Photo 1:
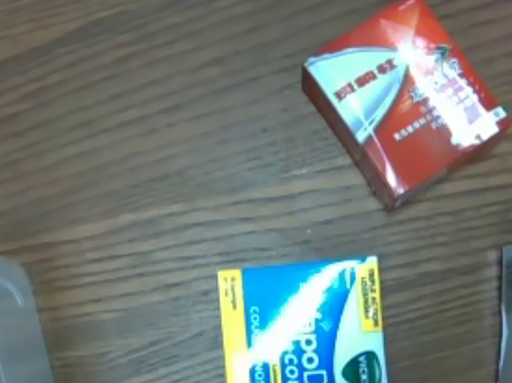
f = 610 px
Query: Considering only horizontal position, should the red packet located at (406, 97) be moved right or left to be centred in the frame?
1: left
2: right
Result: 1
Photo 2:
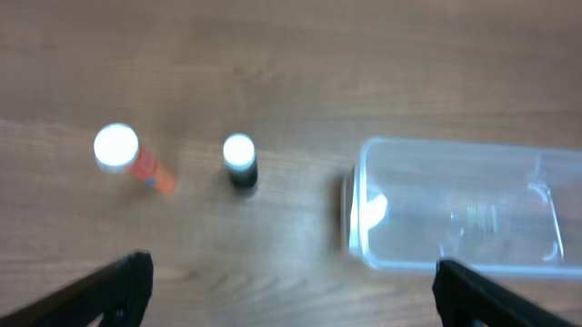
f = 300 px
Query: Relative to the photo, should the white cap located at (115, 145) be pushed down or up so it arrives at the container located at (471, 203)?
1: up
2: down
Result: 2
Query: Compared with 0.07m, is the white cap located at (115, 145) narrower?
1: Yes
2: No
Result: 1
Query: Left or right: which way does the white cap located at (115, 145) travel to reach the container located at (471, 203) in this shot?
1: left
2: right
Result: 2
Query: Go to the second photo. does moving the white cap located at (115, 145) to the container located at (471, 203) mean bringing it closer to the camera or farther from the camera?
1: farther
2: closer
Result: 1
